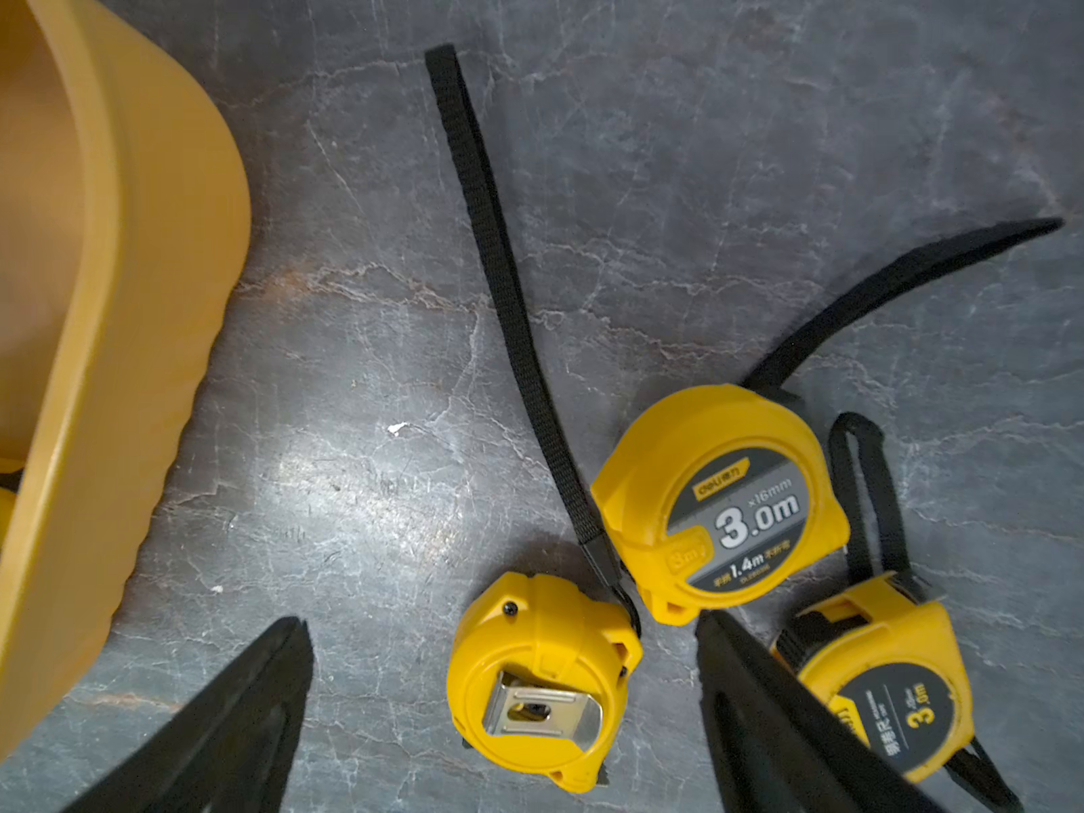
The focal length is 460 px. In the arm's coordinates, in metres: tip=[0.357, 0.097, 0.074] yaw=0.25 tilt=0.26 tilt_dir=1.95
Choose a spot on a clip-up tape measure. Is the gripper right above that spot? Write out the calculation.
Clip-up tape measure: at (541, 697)
Spot straight below the gripper: (507, 508)
Error right in the picture ≈ 0.011 m
Error up in the picture ≈ -0.044 m
Picture right, in the arm's axes = (cos(yaw), sin(yaw)) = (cos(0.25), sin(0.25)) = (0.969, 0.247)
Picture up, in the arm's axes = (-sin(yaw), cos(yaw)) = (-0.247, 0.969)
Move = error right × picture right + error up × picture up = 0.011 × (0.969, 0.247) + (-0.044) × (-0.247, 0.969) = (0.022, -0.040) m
Target = tip + move = (0.357, 0.097) + (0.022, -0.040) = (0.379, 0.057) m
Length of the move = √(0.022² + (-0.040)²) = 0.046 m
Lined up (within 0.02 m)? 0.046 ≥ 0.02, so no
